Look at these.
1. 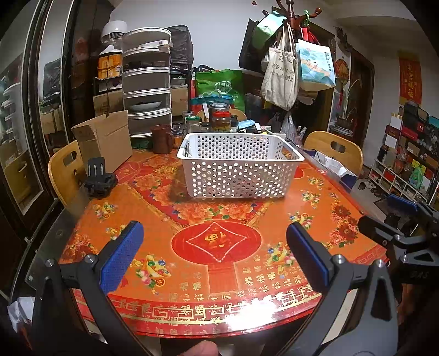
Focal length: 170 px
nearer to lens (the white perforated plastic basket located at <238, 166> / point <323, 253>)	Point <323, 253>
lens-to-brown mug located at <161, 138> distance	0.663m
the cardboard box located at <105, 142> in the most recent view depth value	0.479m
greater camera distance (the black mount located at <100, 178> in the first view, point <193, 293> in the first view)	The black mount located at <100, 178> in the first view
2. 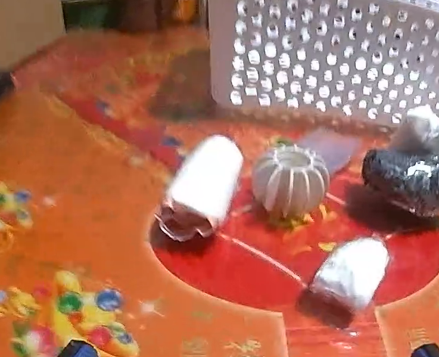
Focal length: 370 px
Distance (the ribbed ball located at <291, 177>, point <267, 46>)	0.125m
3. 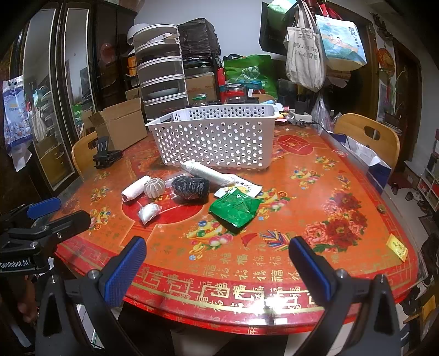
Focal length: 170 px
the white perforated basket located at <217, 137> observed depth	0.325m
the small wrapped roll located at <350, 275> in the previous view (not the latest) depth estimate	0.149m
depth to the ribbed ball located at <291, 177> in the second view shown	0.189m
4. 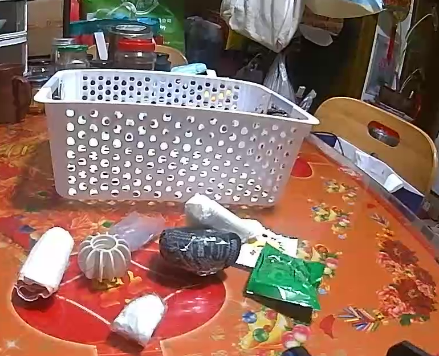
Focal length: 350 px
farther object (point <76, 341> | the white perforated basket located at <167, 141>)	The white perforated basket located at <167, 141>
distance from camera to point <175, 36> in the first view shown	0.880m
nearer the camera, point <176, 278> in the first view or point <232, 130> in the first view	Point <176, 278> in the first view
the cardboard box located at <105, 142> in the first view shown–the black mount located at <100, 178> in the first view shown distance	0.140m
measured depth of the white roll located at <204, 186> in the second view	0.188m
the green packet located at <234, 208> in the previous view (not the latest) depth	0.255m
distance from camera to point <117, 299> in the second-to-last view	0.061m
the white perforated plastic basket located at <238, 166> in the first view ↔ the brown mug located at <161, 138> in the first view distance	0.419m
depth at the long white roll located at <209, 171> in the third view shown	0.293m
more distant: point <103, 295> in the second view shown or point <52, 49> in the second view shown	Point <52, 49> in the second view shown
